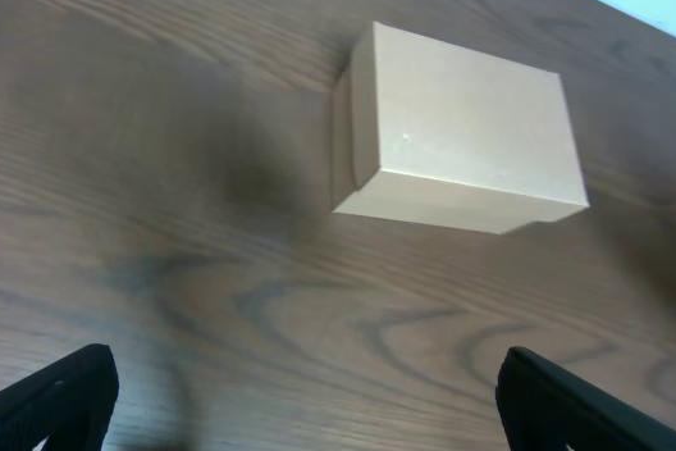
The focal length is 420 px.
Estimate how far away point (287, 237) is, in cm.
36.6
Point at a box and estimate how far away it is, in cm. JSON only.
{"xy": [456, 151], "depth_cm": 31.8}
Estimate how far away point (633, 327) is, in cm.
45.7
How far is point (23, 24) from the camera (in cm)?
35.1
